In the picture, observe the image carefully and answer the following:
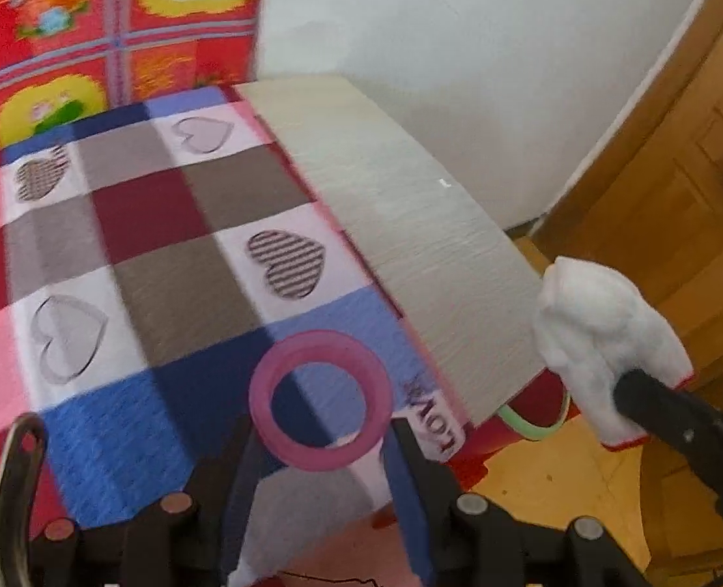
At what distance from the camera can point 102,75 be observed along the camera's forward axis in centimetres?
27.3

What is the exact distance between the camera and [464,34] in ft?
1.643

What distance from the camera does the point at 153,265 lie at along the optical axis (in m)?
0.227

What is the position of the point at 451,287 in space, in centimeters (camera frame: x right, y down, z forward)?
(6.7, -0.5, 29.2)

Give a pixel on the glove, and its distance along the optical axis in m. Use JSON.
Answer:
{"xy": [604, 329], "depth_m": 0.136}

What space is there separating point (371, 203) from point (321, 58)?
239 mm

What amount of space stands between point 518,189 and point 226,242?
3.787ft

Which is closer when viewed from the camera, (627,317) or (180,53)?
(627,317)

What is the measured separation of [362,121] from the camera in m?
0.388

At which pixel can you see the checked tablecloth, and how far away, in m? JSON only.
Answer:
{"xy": [87, 272], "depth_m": 0.209}

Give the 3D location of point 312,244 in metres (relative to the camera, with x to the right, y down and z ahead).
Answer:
(-0.033, -0.034, 0.271)

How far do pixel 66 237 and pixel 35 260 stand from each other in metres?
0.028

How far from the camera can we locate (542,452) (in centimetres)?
112.4

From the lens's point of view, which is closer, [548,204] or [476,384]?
[476,384]

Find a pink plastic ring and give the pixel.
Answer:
(320, 344)

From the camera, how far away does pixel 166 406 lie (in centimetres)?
18.4

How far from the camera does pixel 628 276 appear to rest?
4.456 feet

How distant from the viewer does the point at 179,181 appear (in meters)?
0.272

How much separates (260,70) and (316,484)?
40.8cm

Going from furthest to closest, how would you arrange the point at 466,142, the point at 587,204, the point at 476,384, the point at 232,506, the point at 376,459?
the point at 587,204
the point at 466,142
the point at 476,384
the point at 376,459
the point at 232,506
